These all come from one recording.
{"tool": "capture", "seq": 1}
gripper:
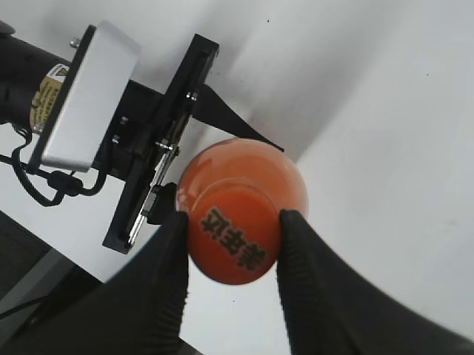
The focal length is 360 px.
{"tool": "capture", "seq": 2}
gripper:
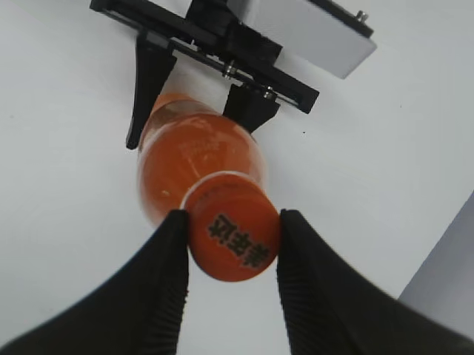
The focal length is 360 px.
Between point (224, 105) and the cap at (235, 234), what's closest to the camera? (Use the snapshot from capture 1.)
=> cap at (235, 234)
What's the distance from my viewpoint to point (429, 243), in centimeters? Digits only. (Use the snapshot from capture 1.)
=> 33.3
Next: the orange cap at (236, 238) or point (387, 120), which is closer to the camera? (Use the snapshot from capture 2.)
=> orange cap at (236, 238)
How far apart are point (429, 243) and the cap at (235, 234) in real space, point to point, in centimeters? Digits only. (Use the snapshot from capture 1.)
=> 29.0
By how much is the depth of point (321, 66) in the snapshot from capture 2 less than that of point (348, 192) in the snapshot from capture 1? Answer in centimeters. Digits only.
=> 16.4
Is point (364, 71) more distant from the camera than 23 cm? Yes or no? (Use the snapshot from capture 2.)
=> yes
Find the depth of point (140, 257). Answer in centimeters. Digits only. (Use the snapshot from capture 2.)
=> 9.0
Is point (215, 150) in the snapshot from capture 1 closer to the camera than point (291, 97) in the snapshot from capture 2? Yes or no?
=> yes
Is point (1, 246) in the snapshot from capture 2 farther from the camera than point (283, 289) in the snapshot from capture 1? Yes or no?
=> yes
